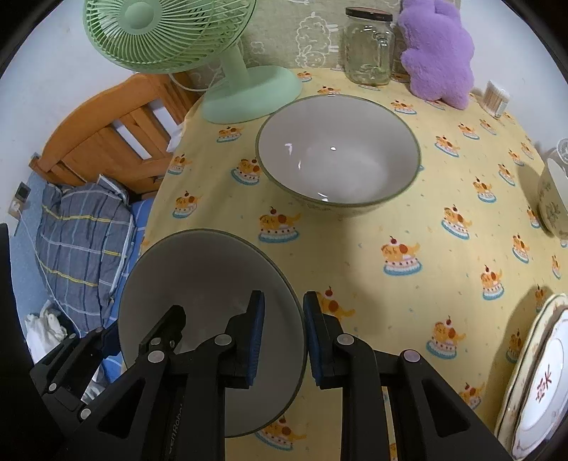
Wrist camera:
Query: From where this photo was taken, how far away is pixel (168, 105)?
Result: 369 millimeters
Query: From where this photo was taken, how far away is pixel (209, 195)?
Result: 228 millimeters
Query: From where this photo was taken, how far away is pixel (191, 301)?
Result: 143 millimeters
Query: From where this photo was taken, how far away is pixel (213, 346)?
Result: 70 millimeters
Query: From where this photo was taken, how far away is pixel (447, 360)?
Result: 128 millimeters
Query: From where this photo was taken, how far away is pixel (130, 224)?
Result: 600 millimeters
